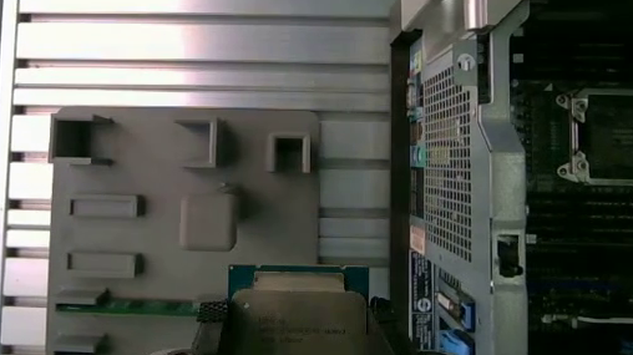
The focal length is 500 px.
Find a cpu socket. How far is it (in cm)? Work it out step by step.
Position in the image: (617, 126)
Edge pixels: (613, 90), (613, 184)
Size in the image = 184 - 90 = 94 px
Real size ≈ 7.4 cm
Depth = focal length * real size / size in the image = 500 * 7.4 / 94 = 39.4 cm
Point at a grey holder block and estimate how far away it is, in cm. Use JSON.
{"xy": [288, 151], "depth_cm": 39.1}
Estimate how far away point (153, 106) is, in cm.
41.3
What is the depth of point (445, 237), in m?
0.302
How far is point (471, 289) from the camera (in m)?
0.257
